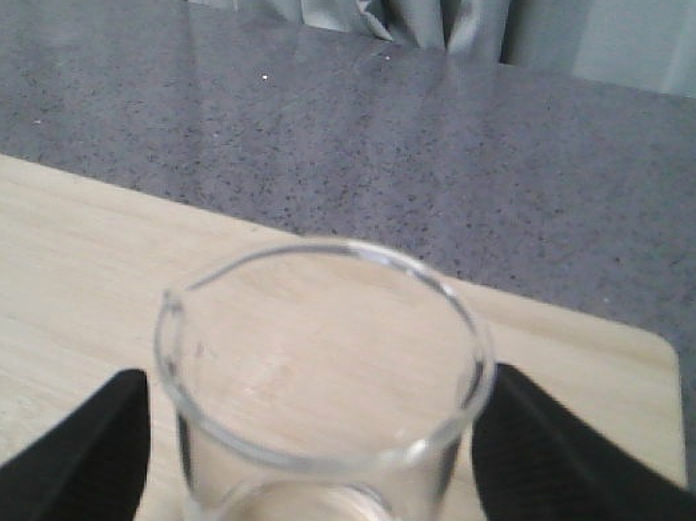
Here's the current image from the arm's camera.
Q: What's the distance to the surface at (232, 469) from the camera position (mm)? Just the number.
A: 139
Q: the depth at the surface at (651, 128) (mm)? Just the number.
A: 392
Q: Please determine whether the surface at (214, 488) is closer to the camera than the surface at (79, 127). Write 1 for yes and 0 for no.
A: 1
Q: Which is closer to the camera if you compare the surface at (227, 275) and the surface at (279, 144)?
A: surface at (227, 275)
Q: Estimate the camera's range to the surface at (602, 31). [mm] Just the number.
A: 471
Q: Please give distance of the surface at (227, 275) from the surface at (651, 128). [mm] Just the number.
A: 301
